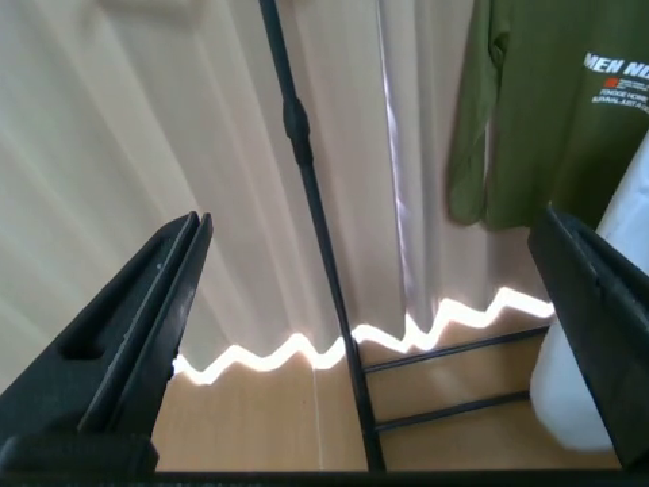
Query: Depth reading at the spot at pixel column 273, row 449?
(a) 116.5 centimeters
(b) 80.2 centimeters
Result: a
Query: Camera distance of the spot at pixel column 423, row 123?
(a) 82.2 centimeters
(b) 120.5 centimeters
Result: a
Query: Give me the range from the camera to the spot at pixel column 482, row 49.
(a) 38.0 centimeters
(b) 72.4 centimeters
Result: b
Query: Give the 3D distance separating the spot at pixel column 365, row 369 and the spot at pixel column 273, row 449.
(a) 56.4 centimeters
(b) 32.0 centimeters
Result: b
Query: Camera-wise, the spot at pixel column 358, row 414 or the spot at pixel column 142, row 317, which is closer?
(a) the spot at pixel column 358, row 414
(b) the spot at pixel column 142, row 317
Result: b
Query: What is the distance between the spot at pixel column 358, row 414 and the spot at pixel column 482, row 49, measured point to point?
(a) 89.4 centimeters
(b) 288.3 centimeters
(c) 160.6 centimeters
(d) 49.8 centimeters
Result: a
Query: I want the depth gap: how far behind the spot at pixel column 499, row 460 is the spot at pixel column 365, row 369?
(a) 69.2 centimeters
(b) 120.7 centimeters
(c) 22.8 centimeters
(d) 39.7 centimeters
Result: c
